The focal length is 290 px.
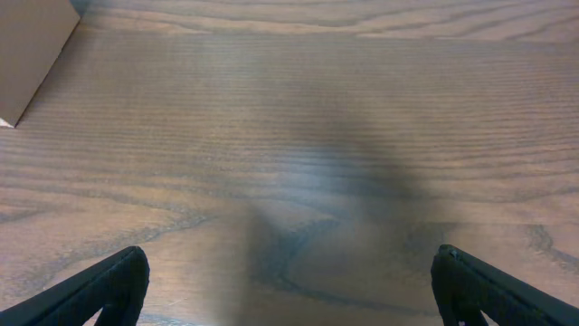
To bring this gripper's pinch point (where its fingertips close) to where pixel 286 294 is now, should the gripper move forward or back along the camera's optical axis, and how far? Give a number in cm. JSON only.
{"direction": "forward", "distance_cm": 7.5}

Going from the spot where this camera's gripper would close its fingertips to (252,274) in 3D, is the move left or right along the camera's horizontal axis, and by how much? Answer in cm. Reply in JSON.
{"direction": "left", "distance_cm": 2.0}

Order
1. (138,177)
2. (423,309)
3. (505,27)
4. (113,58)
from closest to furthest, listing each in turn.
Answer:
(423,309) < (138,177) < (113,58) < (505,27)

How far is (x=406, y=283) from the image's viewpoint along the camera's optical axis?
6.82 inches

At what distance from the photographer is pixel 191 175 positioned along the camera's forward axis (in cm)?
20.6

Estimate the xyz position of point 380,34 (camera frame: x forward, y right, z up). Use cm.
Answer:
(27.9, 8.9, 12.1)

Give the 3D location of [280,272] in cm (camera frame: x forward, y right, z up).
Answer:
(17.6, -0.4, -6.6)

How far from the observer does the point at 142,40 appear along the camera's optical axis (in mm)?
273

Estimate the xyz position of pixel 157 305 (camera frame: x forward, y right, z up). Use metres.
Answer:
(0.166, -0.074, -0.082)

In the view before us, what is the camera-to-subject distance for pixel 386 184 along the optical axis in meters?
0.20

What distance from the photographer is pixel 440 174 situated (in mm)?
208

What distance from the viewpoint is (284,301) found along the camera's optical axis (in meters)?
0.17

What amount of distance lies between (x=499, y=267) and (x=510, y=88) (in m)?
0.16

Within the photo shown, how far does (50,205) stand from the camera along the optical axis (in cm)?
19.5

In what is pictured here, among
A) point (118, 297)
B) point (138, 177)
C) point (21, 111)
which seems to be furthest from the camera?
point (21, 111)

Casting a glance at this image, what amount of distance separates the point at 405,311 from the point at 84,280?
16.2 centimetres

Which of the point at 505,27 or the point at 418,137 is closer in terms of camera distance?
the point at 418,137

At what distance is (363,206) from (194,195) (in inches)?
4.50

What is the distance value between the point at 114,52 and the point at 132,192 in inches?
5.78

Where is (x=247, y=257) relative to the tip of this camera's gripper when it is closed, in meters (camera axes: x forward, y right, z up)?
(0.085, -0.024, -0.024)

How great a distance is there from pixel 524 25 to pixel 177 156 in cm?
34.7

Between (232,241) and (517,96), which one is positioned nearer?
(232,241)

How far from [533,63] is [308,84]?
0.21 m

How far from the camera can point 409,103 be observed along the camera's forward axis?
9.40 inches

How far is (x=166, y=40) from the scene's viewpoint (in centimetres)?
27.3

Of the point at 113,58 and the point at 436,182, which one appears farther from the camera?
the point at 113,58

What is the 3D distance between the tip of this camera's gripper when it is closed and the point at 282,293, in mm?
86
